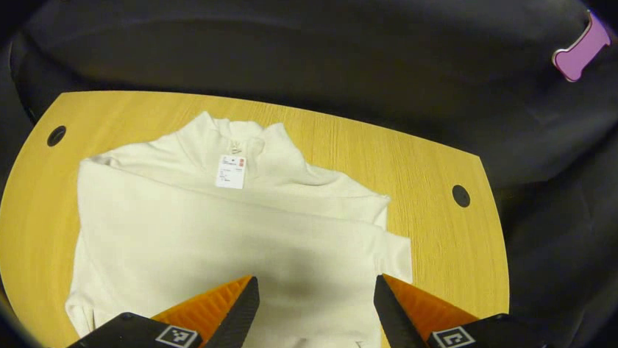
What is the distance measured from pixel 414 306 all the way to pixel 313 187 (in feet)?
0.846

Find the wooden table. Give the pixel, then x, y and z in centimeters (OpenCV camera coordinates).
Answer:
(435, 160), at (26.5, -3.5, 44.5)

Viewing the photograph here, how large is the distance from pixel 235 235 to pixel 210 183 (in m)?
0.093

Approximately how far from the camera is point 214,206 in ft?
0.951

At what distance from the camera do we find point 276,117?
15.69 inches

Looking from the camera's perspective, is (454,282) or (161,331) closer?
(161,331)

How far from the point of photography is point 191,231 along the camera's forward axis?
266mm

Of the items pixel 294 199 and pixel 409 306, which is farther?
pixel 294 199

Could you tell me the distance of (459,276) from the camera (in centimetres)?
31.6

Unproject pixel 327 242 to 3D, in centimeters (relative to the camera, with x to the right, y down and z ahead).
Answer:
(2.4, 10.0, 29.2)

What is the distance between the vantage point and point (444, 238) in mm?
350

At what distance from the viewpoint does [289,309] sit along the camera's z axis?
228 mm

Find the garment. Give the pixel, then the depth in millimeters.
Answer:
(236, 241), 268 millimeters

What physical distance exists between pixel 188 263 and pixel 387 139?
0.414 m

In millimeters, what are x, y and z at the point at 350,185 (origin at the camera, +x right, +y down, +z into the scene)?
(64, 20, 358)

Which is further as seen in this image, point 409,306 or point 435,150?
point 435,150

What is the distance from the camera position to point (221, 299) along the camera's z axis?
10.8 cm

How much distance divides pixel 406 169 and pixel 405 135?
0.327 ft

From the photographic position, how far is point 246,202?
302mm

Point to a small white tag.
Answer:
(230,171)
